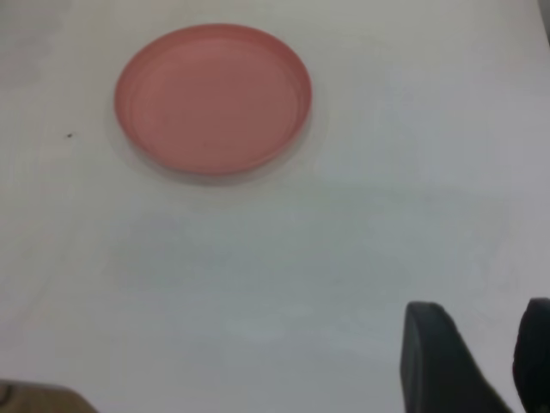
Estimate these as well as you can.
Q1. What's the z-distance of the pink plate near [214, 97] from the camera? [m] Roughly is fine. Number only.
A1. 0.56

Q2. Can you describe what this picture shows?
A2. A pinkish-red plate sits on a pale, smooth surface, with two dark gripper fingers at the lower right and part of a brownish object at the lower left.

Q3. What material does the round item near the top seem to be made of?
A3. Probably plastic

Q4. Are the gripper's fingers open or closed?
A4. Open

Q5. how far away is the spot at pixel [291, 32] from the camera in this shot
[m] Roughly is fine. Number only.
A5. 0.62

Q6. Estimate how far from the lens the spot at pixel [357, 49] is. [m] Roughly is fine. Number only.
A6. 0.60

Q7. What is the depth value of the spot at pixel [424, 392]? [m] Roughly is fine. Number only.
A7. 0.09

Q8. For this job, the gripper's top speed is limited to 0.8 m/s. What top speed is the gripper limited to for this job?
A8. The gripper's top speed is limited to 0.8 m/s.

